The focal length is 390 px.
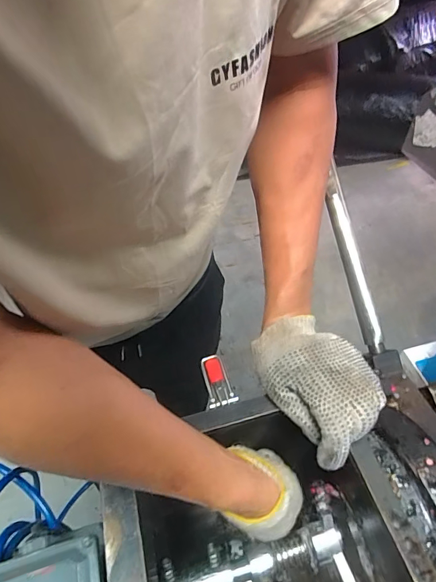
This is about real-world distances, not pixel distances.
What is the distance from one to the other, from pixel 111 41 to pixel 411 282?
6.559 ft

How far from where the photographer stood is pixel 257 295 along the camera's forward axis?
1.781 m

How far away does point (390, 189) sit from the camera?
2.372 m

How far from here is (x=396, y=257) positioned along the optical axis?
202.8 cm

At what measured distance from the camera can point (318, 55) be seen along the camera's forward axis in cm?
35.5

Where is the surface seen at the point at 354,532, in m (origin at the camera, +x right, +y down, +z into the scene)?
(0.144, 0.256, 0.414)

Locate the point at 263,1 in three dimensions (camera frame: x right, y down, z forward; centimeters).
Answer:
(2.7, -17.2, 23.2)

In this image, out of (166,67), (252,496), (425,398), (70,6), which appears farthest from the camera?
(425,398)

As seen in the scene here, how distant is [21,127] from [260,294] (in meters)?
1.634

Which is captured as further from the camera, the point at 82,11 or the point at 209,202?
the point at 209,202

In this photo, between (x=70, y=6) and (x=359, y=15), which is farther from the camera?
(x=359, y=15)

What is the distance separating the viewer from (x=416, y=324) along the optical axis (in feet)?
5.961

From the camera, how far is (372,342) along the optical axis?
55.4 centimetres

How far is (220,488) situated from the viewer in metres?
0.348

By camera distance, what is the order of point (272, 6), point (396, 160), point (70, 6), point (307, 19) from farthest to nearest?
point (396, 160) → point (307, 19) → point (272, 6) → point (70, 6)

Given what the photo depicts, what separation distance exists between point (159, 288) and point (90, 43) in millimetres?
209

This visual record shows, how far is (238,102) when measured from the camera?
0.867ft

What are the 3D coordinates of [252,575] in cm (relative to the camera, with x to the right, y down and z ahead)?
(3.7, 30.4, 41.8)

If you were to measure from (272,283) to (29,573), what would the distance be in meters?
0.341

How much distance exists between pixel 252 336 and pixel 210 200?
4.646ft

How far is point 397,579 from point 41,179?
17.20 inches

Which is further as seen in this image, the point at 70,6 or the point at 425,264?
the point at 425,264

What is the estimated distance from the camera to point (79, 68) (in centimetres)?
17.5
